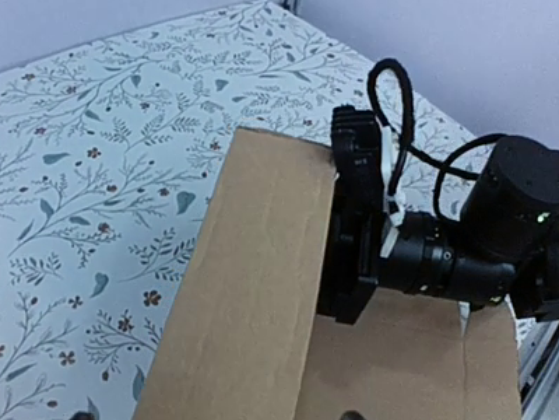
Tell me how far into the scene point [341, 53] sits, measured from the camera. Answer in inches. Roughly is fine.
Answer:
31 inches.
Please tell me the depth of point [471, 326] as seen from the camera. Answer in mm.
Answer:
433 millimetres.
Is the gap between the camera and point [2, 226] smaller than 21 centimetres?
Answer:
Nope.
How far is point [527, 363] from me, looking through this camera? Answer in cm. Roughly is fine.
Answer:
44 centimetres.
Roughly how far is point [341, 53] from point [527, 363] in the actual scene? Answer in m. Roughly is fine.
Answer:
0.56 metres.
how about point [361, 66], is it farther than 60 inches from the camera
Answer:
Nope.
